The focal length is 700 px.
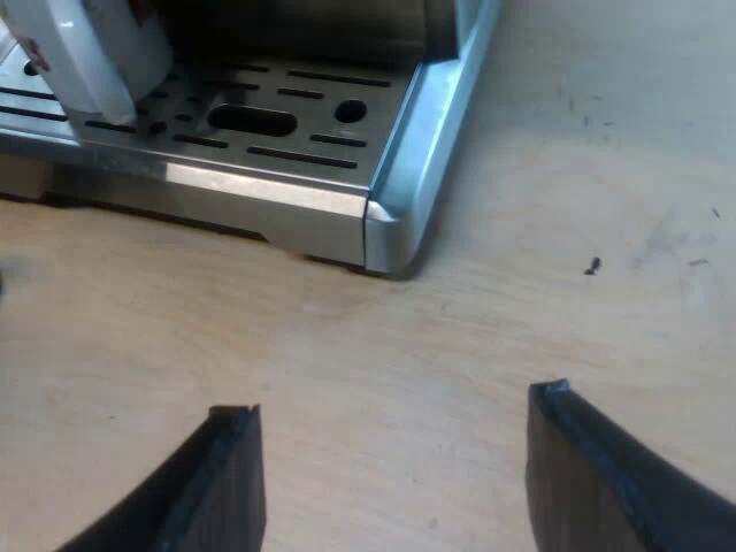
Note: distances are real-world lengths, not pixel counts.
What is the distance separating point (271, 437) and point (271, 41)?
250 mm

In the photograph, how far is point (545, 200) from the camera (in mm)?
429

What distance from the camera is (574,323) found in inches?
15.05

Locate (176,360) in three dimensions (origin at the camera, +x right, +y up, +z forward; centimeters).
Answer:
(-11.4, -4.1, 39.9)

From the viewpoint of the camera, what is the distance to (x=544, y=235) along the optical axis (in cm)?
41.6

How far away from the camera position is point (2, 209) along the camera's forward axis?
0.48 meters

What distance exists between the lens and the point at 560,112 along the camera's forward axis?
0.47 m

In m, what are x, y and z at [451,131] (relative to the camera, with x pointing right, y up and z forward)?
(0.043, 0.094, 0.420)

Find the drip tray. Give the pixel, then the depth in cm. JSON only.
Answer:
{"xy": [391, 219], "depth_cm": 37.2}

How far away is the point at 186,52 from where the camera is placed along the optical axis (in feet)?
1.49

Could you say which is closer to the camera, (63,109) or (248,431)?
(248,431)

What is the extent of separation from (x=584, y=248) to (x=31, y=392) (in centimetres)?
32.5

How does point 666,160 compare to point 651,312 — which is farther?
point 666,160

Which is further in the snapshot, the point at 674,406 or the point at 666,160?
the point at 666,160

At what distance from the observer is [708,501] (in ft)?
0.26

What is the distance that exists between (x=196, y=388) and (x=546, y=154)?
258mm

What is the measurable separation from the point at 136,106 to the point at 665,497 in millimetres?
419

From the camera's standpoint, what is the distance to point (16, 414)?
393 millimetres
